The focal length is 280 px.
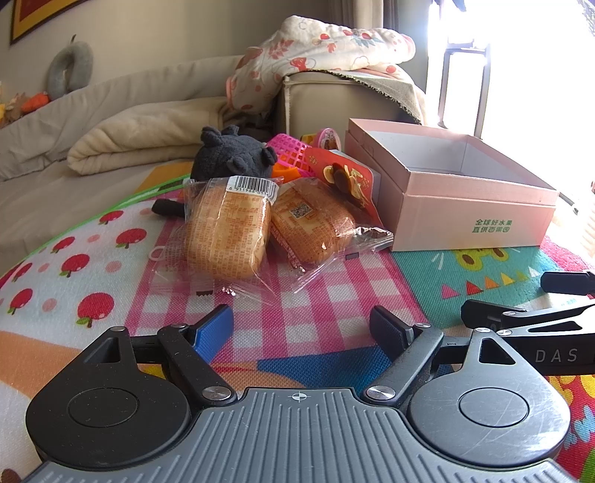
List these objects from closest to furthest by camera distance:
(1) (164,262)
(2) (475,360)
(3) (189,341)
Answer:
(2) (475,360) < (3) (189,341) < (1) (164,262)

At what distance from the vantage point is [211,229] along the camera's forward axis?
16.9cm

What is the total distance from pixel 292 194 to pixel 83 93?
1.187m

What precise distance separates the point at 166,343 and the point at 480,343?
10.7 cm

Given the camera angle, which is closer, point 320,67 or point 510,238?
point 510,238

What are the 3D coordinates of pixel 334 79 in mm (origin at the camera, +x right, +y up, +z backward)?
(60, 268, -387)

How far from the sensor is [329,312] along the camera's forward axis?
168 millimetres

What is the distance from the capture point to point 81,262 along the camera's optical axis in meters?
0.188

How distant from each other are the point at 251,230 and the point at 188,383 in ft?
0.400

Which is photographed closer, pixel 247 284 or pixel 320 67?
pixel 247 284

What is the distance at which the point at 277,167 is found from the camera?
11.30 inches

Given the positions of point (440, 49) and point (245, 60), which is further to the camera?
point (440, 49)

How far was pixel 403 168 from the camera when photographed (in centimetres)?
18.6

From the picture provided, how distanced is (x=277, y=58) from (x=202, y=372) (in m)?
0.539

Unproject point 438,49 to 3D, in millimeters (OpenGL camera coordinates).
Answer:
(1680, 2342, -2379)

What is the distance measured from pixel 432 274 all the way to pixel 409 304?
4.1cm

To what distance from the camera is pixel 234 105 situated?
0.521 meters

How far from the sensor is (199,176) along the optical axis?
228 mm

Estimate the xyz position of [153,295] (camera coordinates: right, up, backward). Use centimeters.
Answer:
(-9.7, -3.4, -16.8)

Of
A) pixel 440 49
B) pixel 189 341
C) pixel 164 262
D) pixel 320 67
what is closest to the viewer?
pixel 189 341

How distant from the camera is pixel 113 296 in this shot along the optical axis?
163 millimetres

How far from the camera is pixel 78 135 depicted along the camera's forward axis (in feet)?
2.617

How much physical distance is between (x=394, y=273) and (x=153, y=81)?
1.063 meters
